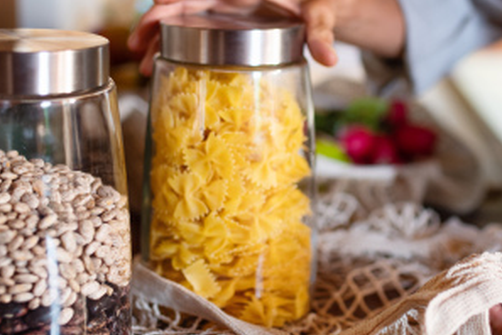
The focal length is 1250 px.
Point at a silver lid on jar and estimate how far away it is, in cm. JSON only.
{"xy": [19, 61], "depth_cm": 70.7}
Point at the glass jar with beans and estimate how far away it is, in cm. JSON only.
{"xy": [22, 224], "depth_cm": 71.4}
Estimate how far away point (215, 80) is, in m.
0.828
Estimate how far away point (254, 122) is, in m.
0.829
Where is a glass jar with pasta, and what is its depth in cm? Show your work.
Pixel: (230, 164)
Opposite edges: (220, 16), (240, 317)
Span in the image = √((240 - 220)² + (317 - 16)²) = 302 px
Actual span ≈ 20.2 cm
Distance = focal length · actual span / span in the image = 1250 · 20.2 / 302 = 83.6 cm
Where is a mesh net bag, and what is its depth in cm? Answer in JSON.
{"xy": [391, 318], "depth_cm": 78.4}
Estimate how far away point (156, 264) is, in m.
0.872
